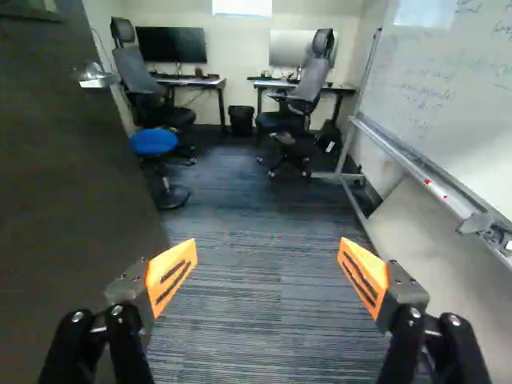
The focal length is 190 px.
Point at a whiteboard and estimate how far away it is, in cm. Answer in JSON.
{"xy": [438, 91], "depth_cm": 79.8}
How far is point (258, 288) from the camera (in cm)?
108.9
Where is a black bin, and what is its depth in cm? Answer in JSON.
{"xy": [241, 114], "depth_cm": 268.2}
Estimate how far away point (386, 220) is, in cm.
128.4
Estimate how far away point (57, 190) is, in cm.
45.6
